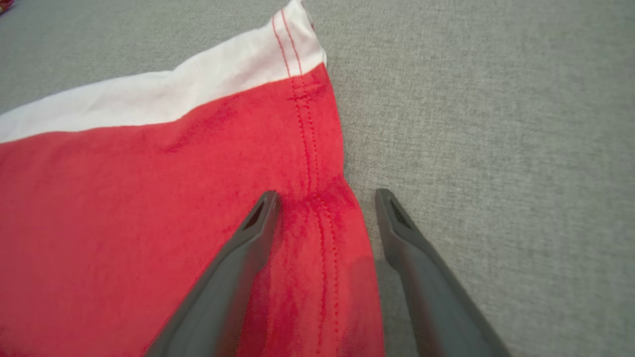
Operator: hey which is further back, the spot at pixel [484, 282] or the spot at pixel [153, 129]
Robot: The spot at pixel [153, 129] is further.
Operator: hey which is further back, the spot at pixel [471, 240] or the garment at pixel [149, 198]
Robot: The garment at pixel [149, 198] is further.
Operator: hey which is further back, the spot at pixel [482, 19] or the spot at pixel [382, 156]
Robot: The spot at pixel [482, 19] is further.
